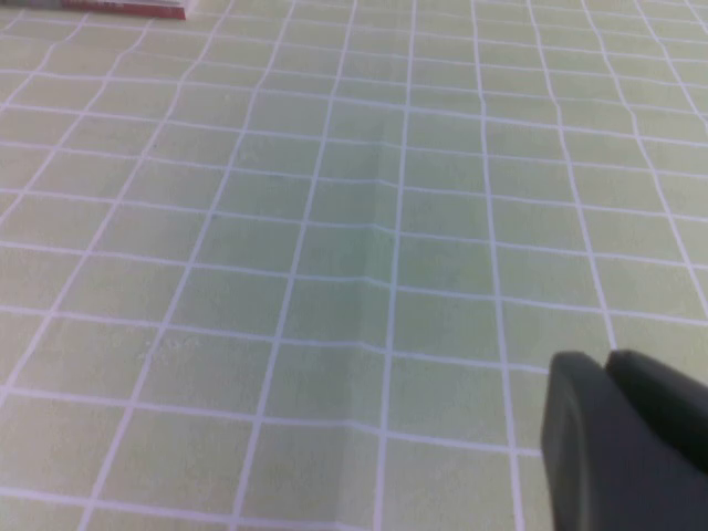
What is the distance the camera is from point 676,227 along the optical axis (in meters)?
0.353

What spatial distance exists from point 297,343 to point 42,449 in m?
0.102

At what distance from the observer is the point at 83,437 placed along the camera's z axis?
24.3 centimetres

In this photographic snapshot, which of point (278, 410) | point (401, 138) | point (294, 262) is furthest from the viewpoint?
point (401, 138)

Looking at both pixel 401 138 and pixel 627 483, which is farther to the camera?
pixel 401 138

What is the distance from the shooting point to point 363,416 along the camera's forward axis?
256 mm

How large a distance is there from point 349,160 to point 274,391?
165 mm

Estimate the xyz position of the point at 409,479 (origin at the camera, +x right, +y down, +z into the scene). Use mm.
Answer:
(23, 73, 238)

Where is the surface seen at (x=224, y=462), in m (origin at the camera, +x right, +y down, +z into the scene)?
(-0.043, 0.068, 0.239)

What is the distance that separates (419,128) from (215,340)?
202 mm

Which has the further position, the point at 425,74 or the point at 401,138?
the point at 425,74

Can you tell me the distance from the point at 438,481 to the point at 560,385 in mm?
140

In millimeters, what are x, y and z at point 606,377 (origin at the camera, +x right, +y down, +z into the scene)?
(37, 15, 94)

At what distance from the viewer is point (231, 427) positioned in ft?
0.817

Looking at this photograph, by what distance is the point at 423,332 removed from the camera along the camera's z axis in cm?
28.9

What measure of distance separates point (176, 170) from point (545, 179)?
8.08 inches

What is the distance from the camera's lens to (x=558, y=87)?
0.460m

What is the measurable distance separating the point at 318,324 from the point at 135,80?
0.241m

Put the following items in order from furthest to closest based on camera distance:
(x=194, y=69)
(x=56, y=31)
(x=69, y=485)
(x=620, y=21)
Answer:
(x=620, y=21) → (x=56, y=31) → (x=194, y=69) → (x=69, y=485)

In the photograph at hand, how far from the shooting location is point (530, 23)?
1.762 feet

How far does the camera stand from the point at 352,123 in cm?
41.2

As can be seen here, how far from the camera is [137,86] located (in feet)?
1.405
